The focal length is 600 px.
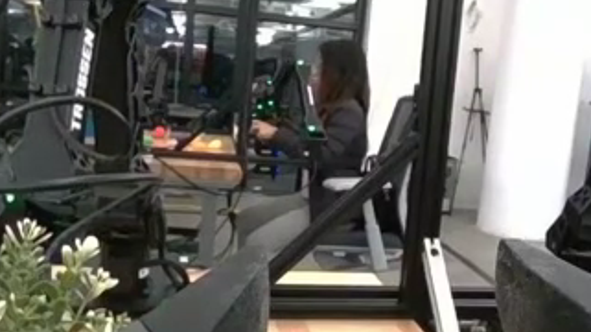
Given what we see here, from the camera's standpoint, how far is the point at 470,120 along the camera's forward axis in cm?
459.5

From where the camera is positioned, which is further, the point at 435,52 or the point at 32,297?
the point at 435,52

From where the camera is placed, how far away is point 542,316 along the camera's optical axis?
8.5 centimetres

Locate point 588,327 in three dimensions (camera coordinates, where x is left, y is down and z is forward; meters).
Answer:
(-0.037, 0.020, 0.073)

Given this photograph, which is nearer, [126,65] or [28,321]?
[28,321]

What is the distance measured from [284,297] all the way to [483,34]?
4.110 meters

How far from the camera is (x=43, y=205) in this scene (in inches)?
17.86

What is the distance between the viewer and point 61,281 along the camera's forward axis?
23.7 centimetres

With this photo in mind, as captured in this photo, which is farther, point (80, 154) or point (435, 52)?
point (435, 52)

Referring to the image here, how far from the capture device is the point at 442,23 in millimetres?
740

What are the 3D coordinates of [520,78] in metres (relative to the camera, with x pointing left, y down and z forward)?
(-1.638, -0.637, 4.264)

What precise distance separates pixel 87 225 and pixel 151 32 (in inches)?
9.12

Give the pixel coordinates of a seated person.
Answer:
(328, 122)

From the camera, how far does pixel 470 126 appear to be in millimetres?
4598

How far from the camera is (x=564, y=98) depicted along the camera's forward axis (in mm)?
4196

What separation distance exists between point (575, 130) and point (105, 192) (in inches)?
171.35

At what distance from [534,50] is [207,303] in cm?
457.2

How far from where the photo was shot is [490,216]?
4425 millimetres
